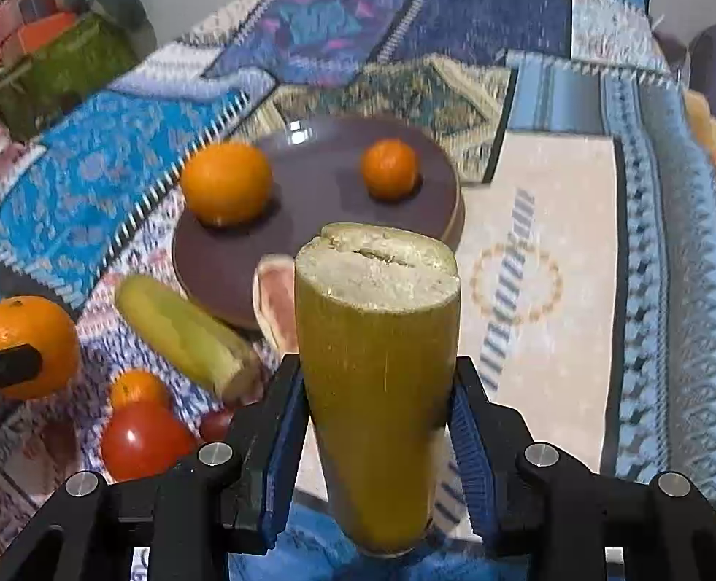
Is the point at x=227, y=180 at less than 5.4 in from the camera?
No

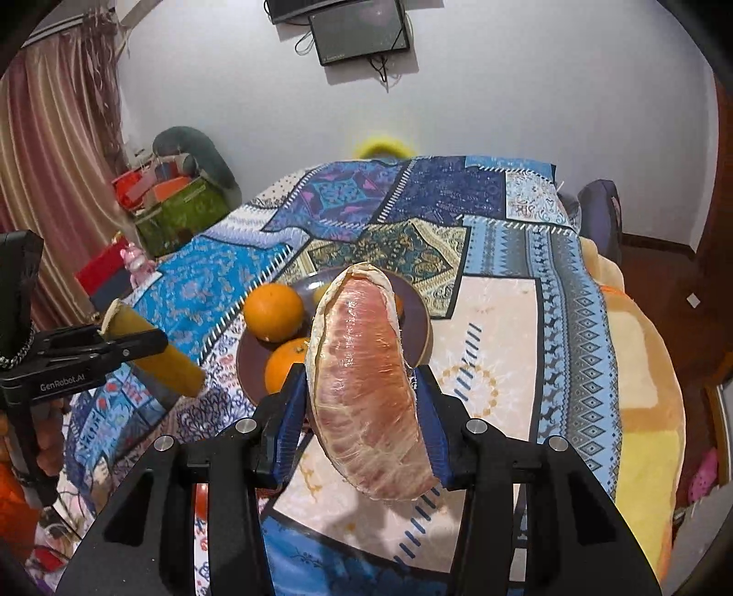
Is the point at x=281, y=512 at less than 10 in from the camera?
Yes

